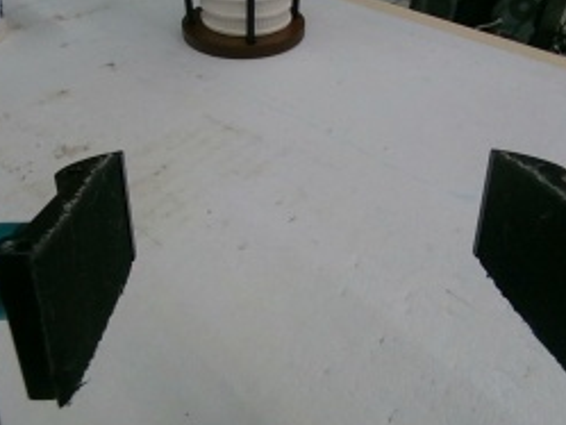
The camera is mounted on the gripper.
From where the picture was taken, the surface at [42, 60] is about 0.387 m away.
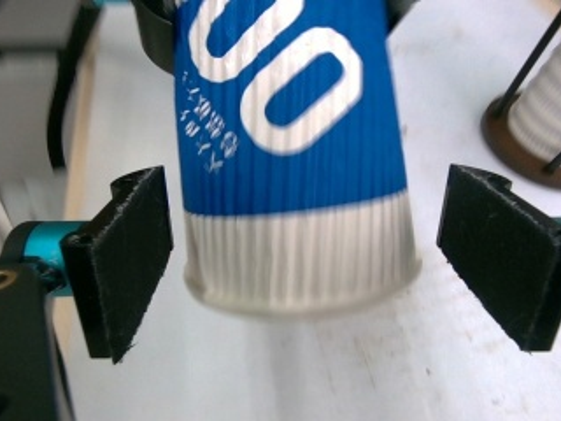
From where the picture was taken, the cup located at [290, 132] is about 0.104 m away.
